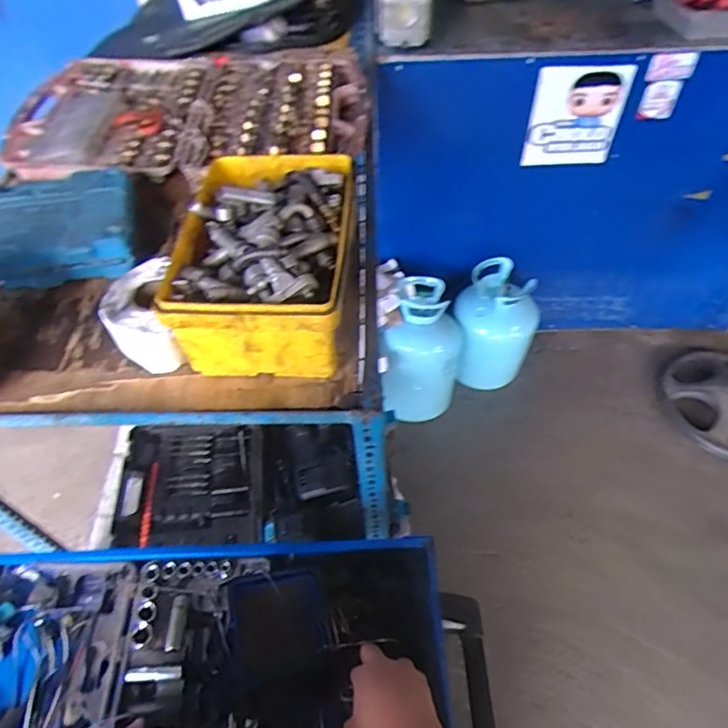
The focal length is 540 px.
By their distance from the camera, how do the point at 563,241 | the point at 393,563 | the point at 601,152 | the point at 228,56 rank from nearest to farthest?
1. the point at 393,563
2. the point at 228,56
3. the point at 601,152
4. the point at 563,241

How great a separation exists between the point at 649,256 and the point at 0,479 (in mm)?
1986

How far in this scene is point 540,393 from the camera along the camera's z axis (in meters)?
1.679

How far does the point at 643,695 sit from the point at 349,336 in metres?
1.108

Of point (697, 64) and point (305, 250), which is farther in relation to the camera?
point (697, 64)

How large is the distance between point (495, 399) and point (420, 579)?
1.043 metres

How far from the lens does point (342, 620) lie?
25.79 inches

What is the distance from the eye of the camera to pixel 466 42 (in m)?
1.183

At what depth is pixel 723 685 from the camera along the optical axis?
121.3cm

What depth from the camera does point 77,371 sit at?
65.2 cm

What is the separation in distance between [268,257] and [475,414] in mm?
1166

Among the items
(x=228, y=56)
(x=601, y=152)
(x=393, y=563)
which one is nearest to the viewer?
(x=393, y=563)

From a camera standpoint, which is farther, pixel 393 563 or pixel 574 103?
pixel 574 103

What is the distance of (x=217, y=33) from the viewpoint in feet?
3.884

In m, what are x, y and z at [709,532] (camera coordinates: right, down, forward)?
(0.904, 0.441, 1.411)

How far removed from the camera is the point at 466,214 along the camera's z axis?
1.508 m

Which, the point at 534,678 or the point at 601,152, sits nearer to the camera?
the point at 534,678

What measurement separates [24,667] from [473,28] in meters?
1.446

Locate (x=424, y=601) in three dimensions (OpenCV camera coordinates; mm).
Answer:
(74, 289, 658)

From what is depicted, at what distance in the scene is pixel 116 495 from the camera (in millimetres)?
1170

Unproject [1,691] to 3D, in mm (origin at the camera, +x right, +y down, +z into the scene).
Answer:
(-426, 386, 634)

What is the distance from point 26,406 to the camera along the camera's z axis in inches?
24.31

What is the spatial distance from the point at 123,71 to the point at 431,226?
0.849 meters
